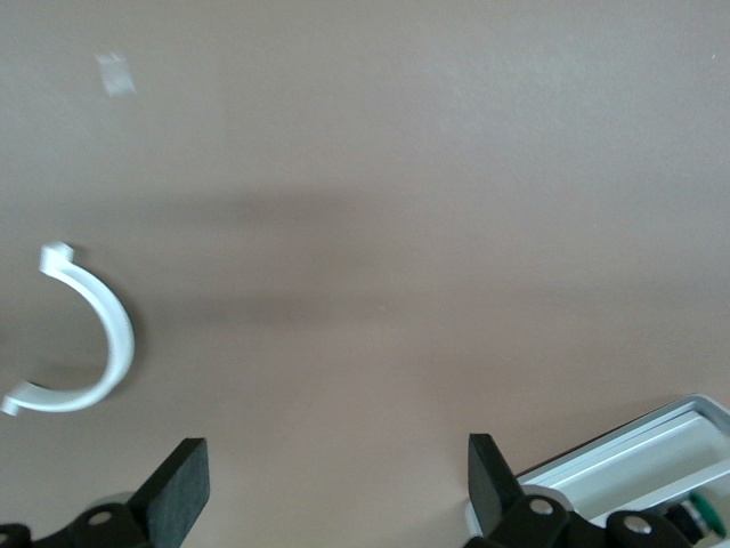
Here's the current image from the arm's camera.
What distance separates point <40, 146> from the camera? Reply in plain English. 39.7 centimetres from the camera.
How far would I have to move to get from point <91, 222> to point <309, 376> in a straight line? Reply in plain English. The distance is about 25.9 centimetres.
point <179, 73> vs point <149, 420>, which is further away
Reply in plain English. Point <149, 420> is farther.
